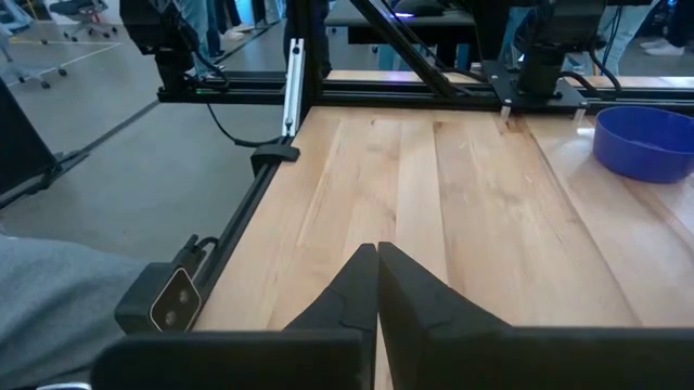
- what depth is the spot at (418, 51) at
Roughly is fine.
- Estimated at 52 centimetres.
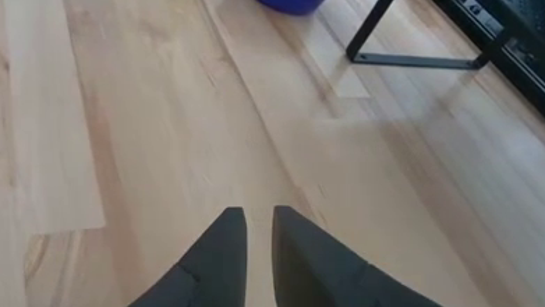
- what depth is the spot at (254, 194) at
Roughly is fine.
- Estimated at 31 centimetres.
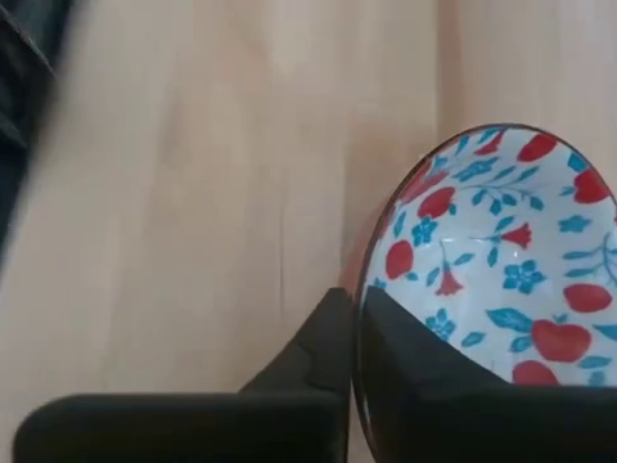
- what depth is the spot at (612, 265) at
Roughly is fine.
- Estimated at 14 centimetres.
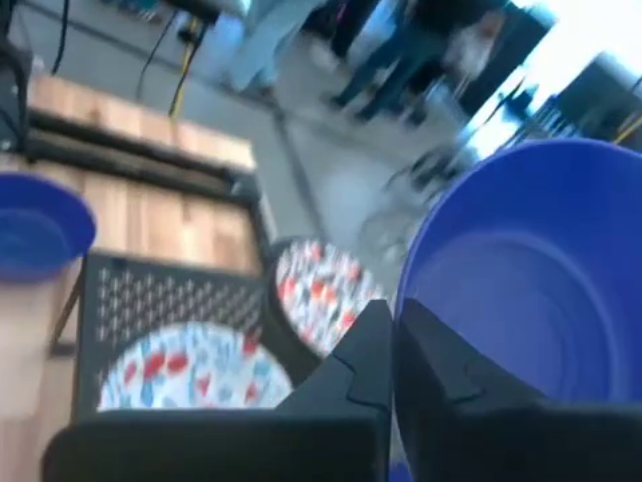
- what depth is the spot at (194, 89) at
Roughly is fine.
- Estimated at 245 centimetres.
